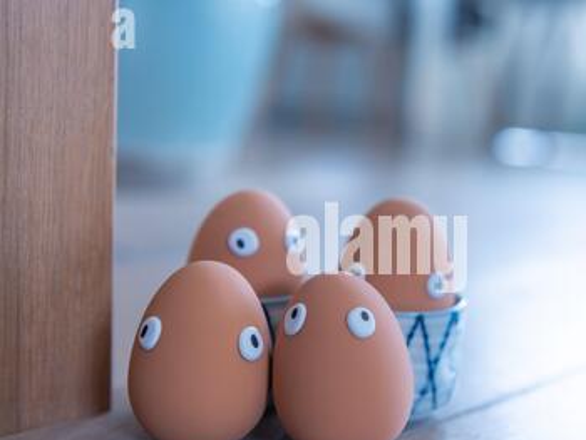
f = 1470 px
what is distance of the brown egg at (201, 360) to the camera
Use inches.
About 18.2 inches from the camera.
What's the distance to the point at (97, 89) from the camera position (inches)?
Somewhere near 19.8 inches.
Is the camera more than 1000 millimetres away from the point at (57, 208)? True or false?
false
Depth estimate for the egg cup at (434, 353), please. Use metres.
The depth is 0.518 metres.
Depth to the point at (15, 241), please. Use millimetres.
Depth: 484 millimetres.
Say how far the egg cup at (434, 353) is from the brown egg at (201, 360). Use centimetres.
That's roughly 9.3 centimetres.
